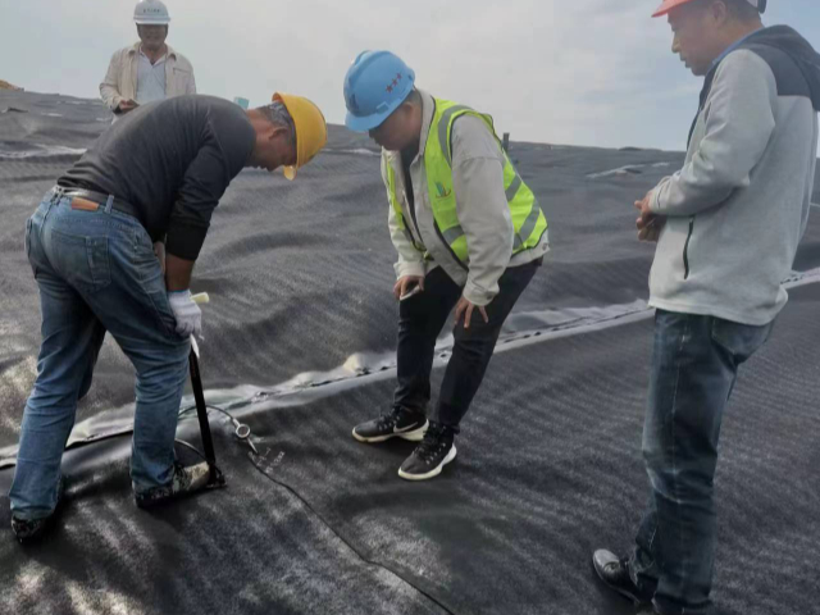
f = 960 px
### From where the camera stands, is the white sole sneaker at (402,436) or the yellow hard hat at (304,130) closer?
yellow hard hat

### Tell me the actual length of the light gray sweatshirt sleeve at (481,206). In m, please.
0.58

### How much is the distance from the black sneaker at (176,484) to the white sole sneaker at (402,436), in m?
0.89

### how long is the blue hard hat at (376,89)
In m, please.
0.27

